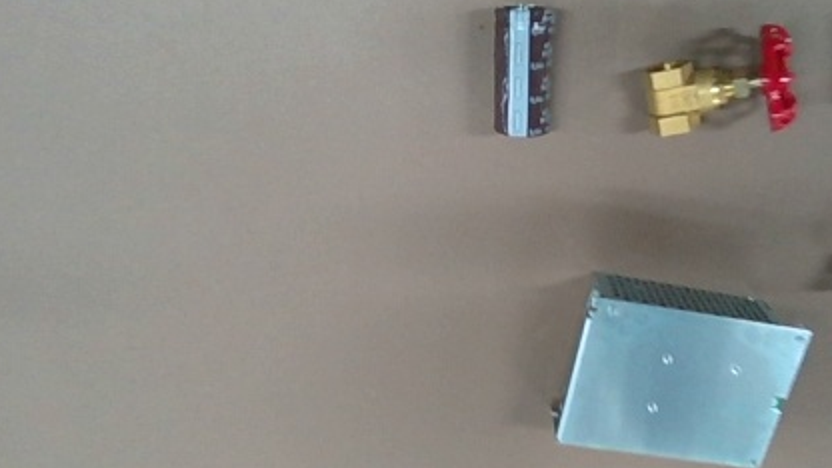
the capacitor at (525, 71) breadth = 2.8 centimeters
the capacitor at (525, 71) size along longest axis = 6.2 centimeters
